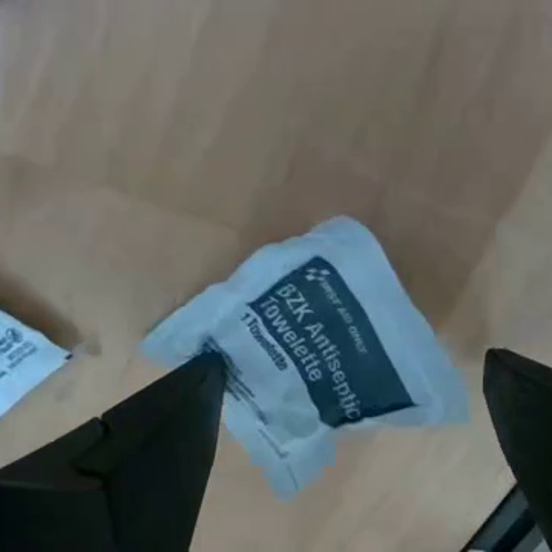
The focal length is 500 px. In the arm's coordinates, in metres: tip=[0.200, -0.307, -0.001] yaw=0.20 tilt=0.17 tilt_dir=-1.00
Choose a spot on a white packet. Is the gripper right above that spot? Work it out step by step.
White packet: pixel (318, 328)
Spot straight below the gripper: (349, 367)
Error right in the image ≈ -0.008 m
Error up in the image ≈ 0.013 m
Image right, in the arm's axes = (cos(yaw), sin(yaw)) = (cos(0.20), sin(0.20)) = (0.980, 0.199)
Image up, in the arm's axes = (-sin(yaw), cos(yaw)) = (-0.199, 0.980)
Move = error right × image right + error up × image up = -0.008 × (0.980, 0.199) + 0.013 × (-0.199, 0.980) = (-0.010, 0.011) m
New position = tip + move = (0.200, -0.307) + (-0.010, 0.011) = (0.190, -0.296) m
Distance to move = √((-0.010)² + 0.011²) = 0.015 m
Lined up (within 0.02 m)? 0.015 < 0.02, so yes
